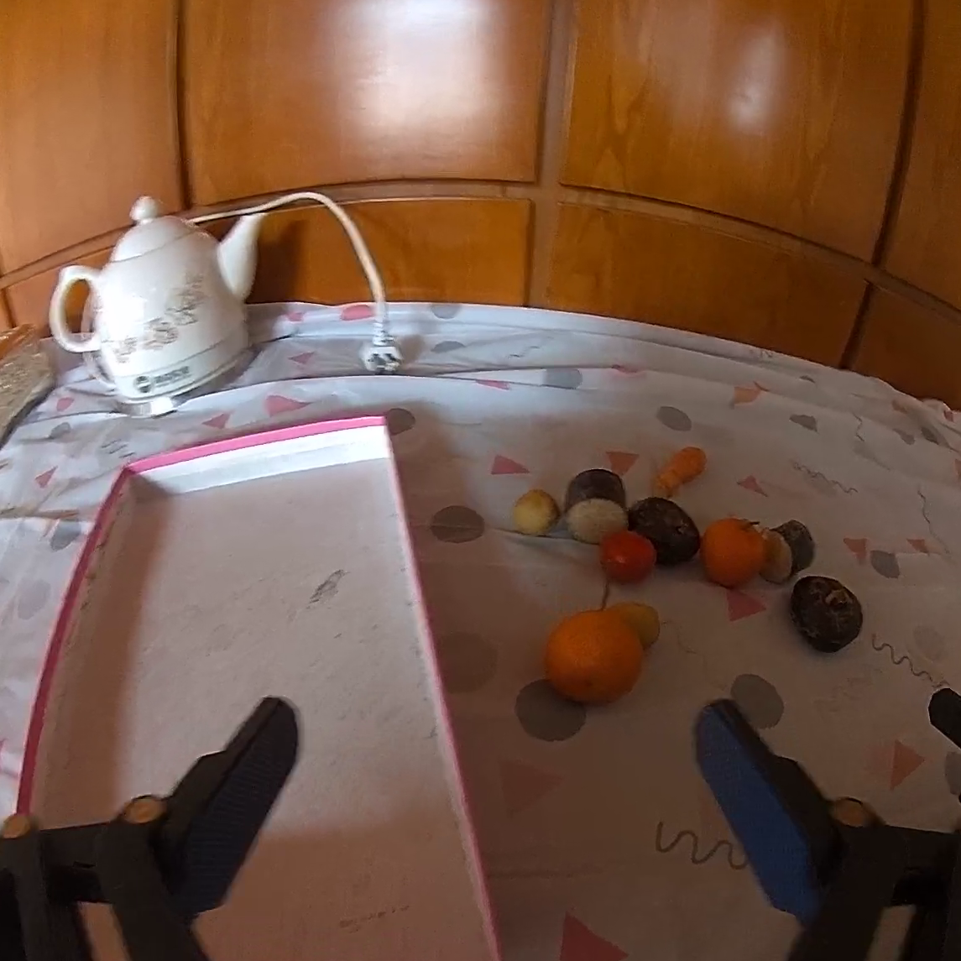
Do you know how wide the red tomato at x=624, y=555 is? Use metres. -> 0.029
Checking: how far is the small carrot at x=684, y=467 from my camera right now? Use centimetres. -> 33.5
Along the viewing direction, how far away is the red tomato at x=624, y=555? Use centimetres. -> 25.8
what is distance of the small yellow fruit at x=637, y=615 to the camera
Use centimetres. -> 22.9
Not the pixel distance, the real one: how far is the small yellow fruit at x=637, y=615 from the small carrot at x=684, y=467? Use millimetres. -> 152
